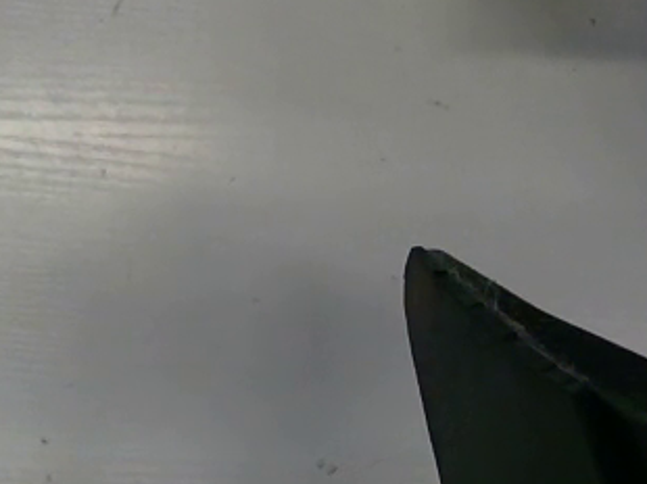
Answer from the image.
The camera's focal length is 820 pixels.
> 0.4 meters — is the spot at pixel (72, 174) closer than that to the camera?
Yep
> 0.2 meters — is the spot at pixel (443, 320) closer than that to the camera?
Yep
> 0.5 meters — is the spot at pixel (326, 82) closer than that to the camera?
Yep
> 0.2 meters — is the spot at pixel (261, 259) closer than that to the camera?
Nope
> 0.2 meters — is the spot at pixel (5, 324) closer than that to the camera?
Nope
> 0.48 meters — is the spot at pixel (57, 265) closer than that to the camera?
Yep
